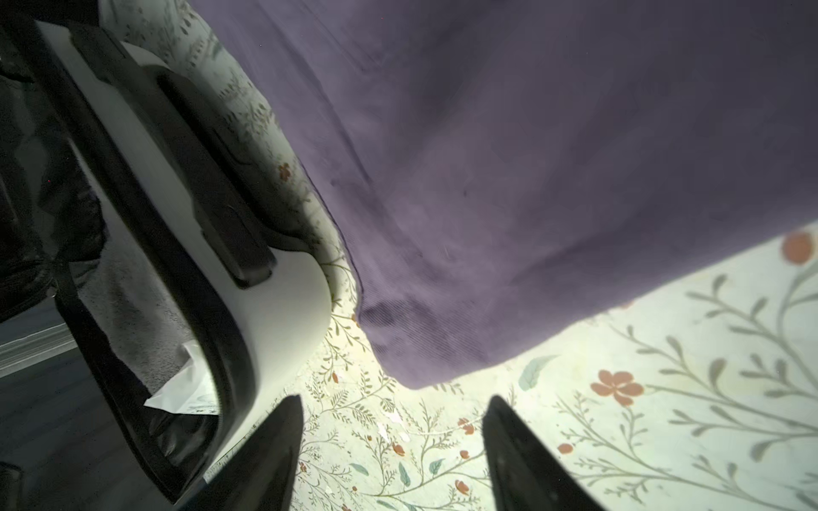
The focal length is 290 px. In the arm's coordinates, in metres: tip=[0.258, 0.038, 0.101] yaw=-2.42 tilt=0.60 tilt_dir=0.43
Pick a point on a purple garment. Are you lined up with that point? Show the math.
Purple garment: at (543, 155)
Where the gripper would land if it went straight down: (468, 311)
Error right in the picture ≈ 0.027 m
Error up in the picture ≈ 0.076 m
Picture right, in the arm's axes = (cos(yaw), sin(yaw)) = (cos(-2.42), sin(-2.42)) = (-0.751, -0.661)
Picture up, in the arm's axes = (-sin(yaw), cos(yaw)) = (0.661, -0.751)
Move = error right × picture right + error up × picture up = 0.027 × (-0.751, -0.661) + 0.076 × (0.661, -0.751) = (0.030, -0.075) m
New position = tip + move = (0.258, 0.038) + (0.030, -0.075) = (0.288, -0.037) m
Length of the move = √(0.030² + (-0.075)²) = 0.081 m
Lined up (within 0.02 m)? 0.081 ≥ 0.02, so no
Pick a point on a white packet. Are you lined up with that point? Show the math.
White packet: at (185, 394)
Where the gripper would land if it went straight down: (468, 311)
Error right in the picture ≈ -0.239 m
Error up in the picture ≈ -0.124 m
Picture right, in the arm's axes = (cos(yaw), sin(yaw)) = (cos(-2.42), sin(-2.42)) = (-0.751, -0.661)
Picture up, in the arm's axes = (-sin(yaw), cos(yaw)) = (0.661, -0.751)
Move = error right × picture right + error up × picture up = -0.239 × (-0.751, -0.661) + (-0.124) × (0.661, -0.751) = (0.098, 0.251) m
New position = tip + move = (0.258, 0.038) + (0.098, 0.251) = (0.356, 0.289) m
Length of the move = √(0.098² + 0.251²) = 0.269 m
Lined up (within 0.02 m)? 0.269 ≥ 0.02, so no
